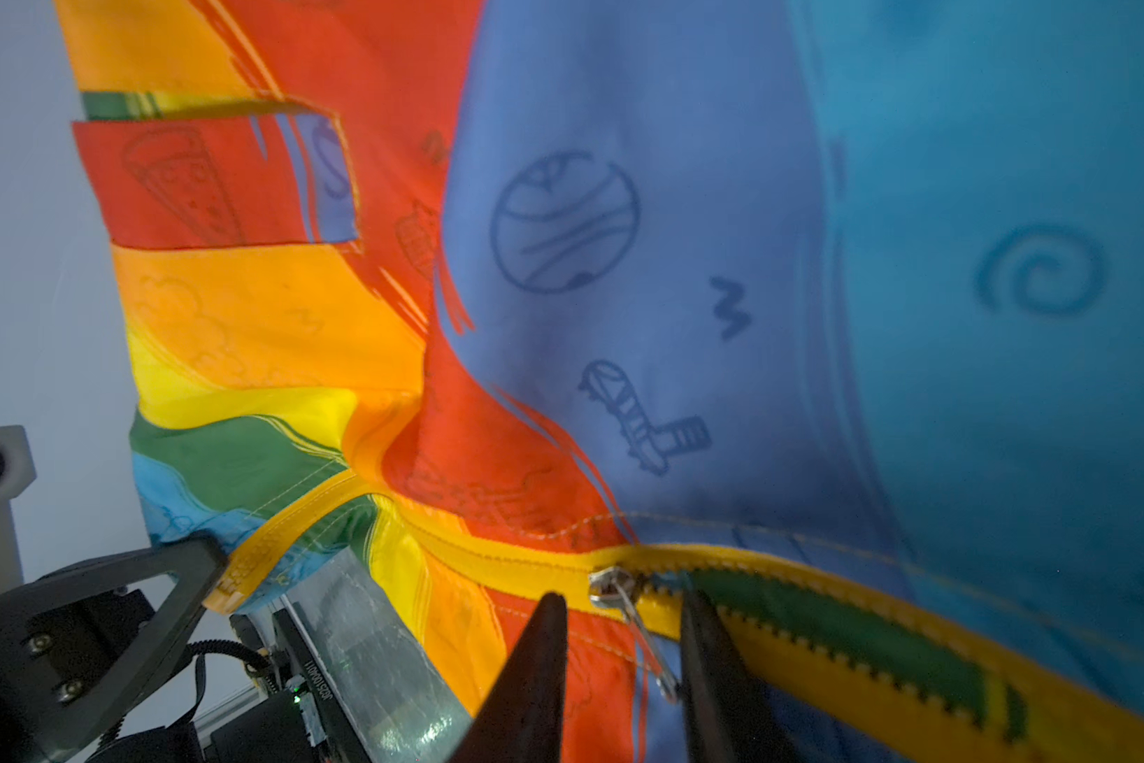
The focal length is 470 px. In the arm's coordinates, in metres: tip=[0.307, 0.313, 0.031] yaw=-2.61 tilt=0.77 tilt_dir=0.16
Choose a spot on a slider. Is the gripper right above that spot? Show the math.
Slider: pixel (616, 583)
Spot straight below the gripper: (628, 606)
Offset right in the picture ≈ -0.003 m
Offset up in the picture ≈ 0.003 m
Picture right, in the arm's axes = (cos(yaw), sin(yaw)) = (cos(-2.61), sin(-2.61)) = (-0.862, -0.507)
Picture up, in the arm's axes = (-sin(yaw), cos(yaw)) = (0.507, -0.862)
Move = offset right * picture right + offset up * picture up = -0.003 * (-0.862, -0.507) + 0.003 * (0.507, -0.862) = (0.004, -0.001) m
New position = tip + move = (0.307, 0.313) + (0.004, -0.001) = (0.311, 0.312) m
Length of the move = sqrt(0.004^2 + (-0.001)^2) = 0.004 m
Lined up (within 0.02 m)? 0.004 < 0.02, so yes
